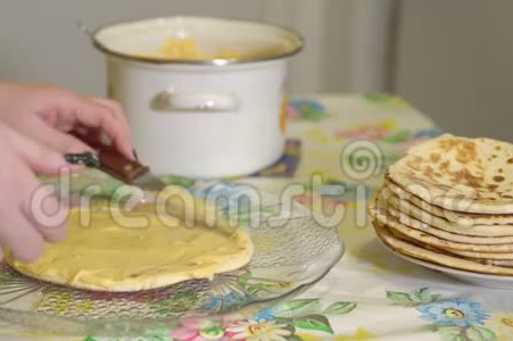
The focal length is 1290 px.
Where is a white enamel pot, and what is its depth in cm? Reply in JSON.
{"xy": [200, 94], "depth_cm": 125.0}
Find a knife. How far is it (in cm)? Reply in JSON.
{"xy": [115, 164], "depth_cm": 115.2}
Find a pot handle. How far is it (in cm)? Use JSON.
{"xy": [196, 101], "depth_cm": 124.8}
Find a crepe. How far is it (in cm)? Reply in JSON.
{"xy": [137, 252], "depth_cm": 104.4}
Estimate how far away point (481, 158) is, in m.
1.137
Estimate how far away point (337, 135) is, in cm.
144.9
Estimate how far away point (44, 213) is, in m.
0.935
